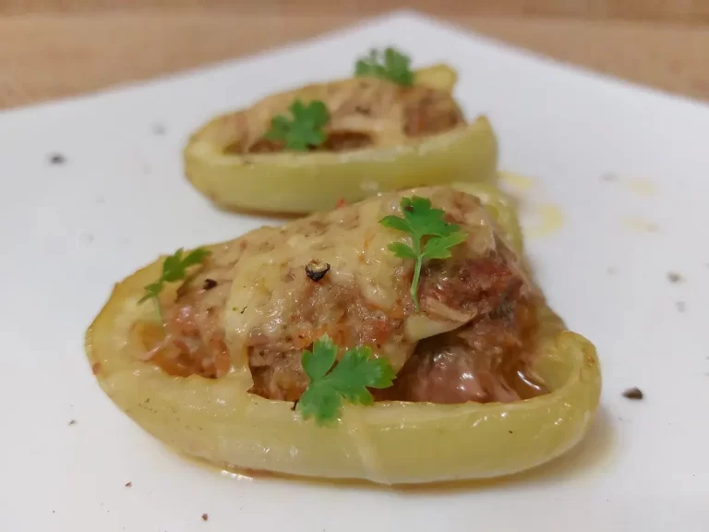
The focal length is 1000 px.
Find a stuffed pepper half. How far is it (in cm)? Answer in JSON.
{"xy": [352, 347], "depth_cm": 19.1}
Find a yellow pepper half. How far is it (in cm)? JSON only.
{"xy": [359, 428], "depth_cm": 18.7}
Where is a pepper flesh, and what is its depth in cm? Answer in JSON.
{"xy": [336, 168], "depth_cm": 25.6}
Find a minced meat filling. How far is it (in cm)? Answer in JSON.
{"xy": [353, 316], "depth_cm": 19.3}
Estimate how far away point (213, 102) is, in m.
0.318
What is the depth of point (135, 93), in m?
0.312
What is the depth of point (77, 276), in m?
0.244
